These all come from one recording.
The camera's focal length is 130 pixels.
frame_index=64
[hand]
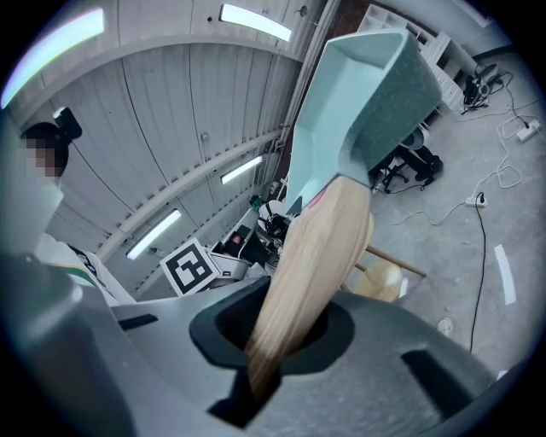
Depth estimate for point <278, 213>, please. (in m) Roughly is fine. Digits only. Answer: 1.7
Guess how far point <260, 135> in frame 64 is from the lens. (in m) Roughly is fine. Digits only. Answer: 3.1
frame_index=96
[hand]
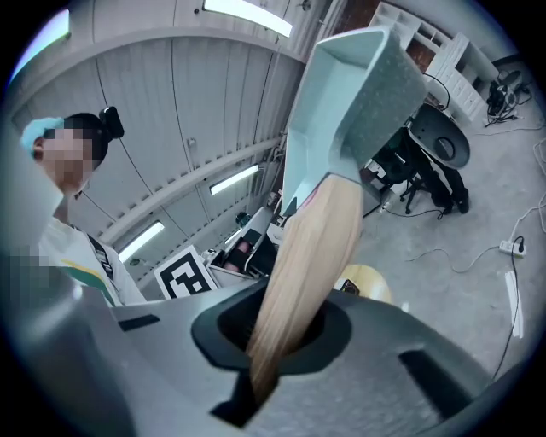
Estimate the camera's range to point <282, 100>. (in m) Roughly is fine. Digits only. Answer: 2.3
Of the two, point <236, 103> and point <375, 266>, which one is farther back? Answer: point <236, 103>
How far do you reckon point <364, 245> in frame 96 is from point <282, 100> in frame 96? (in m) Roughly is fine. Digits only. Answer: 3.4
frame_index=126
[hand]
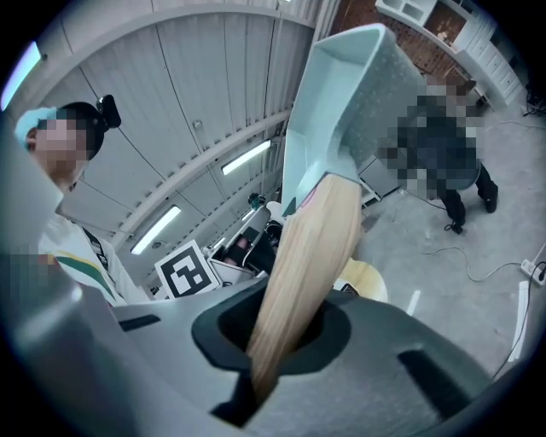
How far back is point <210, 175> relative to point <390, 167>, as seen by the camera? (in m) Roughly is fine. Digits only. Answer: 0.8
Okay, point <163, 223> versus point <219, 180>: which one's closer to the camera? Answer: point <163, 223>
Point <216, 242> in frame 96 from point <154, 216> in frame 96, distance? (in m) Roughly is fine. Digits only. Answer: 3.3
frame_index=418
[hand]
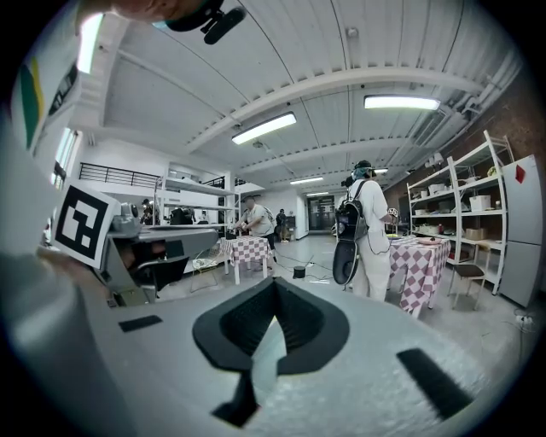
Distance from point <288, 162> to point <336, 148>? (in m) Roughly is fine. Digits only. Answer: 1.5
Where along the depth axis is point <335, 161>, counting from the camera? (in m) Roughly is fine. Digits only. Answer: 3.9
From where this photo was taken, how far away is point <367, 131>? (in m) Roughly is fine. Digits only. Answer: 2.2
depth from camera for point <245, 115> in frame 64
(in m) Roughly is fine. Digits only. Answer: 2.2
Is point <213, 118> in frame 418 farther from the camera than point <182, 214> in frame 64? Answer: no
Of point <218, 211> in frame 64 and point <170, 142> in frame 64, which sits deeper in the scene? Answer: point <218, 211> in frame 64
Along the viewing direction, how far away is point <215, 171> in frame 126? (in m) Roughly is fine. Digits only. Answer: 2.6
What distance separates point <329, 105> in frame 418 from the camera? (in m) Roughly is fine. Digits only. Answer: 1.7
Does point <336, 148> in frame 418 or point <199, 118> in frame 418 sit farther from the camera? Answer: point <336, 148> in frame 418
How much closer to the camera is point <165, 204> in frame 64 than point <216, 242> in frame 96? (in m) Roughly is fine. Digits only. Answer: 3.0
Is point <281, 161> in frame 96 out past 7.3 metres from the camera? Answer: no
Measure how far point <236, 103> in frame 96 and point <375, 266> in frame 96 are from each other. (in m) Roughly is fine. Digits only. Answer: 3.1
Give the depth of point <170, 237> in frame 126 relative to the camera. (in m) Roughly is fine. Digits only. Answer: 2.8
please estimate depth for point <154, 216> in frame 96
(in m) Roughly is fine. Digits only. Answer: 1.9
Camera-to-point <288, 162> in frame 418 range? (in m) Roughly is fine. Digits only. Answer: 3.9
